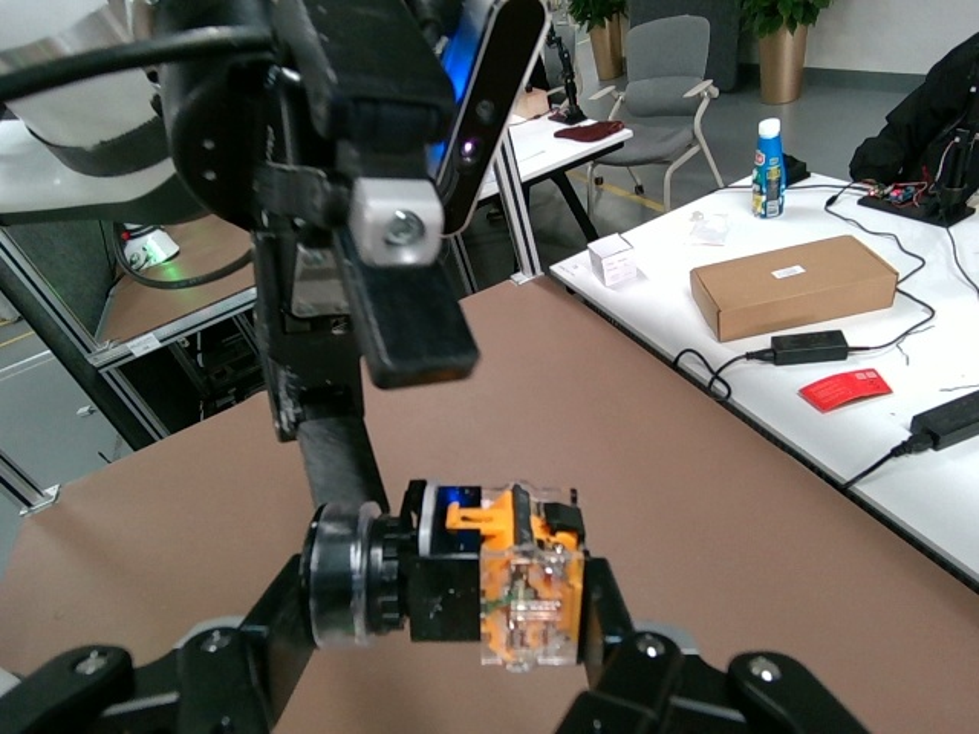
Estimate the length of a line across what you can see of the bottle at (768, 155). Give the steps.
Real span ≈ 20.8 cm
Edge pixels: (768, 120), (768, 217)
Span in pixels = 217 - 120 = 97 px
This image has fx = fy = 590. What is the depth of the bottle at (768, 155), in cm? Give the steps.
Distance = focal length · real span / span in pixels = 590 · 20.8 / 97 = 126.5 cm
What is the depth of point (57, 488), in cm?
121.1
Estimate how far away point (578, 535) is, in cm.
14.4
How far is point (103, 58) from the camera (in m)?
0.163
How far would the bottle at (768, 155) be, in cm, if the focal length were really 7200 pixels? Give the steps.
Distance = focal length · real span / span in pixels = 7200 · 20.8 / 97 = 1543.9 cm
